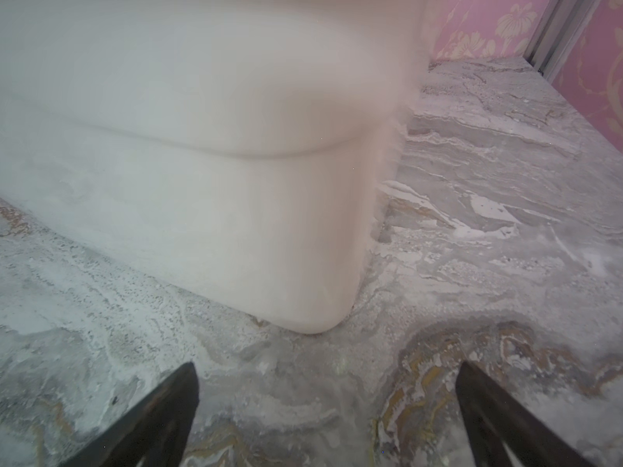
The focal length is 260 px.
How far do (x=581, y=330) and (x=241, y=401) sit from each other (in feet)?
0.641

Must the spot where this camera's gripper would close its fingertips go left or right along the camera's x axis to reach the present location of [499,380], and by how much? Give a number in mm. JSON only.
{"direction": "right", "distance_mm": 95}

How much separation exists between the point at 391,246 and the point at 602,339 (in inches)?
4.93

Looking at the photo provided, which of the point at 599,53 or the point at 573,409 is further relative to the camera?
the point at 599,53

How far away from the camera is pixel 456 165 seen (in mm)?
228

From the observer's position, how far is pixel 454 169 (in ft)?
0.740

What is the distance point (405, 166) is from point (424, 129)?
2.33 inches

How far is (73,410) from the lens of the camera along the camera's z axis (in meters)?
0.148

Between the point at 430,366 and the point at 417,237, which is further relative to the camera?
the point at 417,237

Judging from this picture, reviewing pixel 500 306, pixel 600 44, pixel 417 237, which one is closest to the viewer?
pixel 500 306

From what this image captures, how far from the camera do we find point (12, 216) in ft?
0.771

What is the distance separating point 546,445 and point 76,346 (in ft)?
0.738

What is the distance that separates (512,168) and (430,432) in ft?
0.684

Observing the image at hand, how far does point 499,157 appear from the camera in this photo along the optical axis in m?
0.229

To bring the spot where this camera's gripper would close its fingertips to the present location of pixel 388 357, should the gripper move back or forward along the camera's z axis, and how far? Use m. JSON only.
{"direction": "forward", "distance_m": 0.051}

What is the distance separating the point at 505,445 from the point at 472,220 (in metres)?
0.157

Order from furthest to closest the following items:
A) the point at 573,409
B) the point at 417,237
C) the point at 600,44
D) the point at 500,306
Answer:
the point at 600,44 > the point at 417,237 > the point at 500,306 > the point at 573,409

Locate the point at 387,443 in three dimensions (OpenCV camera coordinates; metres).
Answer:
(0.037, 0.093, 0.125)

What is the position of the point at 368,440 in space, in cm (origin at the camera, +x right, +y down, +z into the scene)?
(2.8, 9.3, 12.6)

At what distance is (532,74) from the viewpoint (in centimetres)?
30.6

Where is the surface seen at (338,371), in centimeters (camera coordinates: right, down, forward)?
(1.5, 7.1, 14.5)

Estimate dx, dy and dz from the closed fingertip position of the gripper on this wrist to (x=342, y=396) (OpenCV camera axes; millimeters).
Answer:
(11, 30, 42)

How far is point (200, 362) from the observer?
0.155 m

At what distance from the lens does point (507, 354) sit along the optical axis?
0.142 meters

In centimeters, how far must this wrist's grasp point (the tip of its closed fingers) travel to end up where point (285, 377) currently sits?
5.8

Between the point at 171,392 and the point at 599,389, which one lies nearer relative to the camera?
the point at 171,392

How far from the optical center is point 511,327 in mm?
149
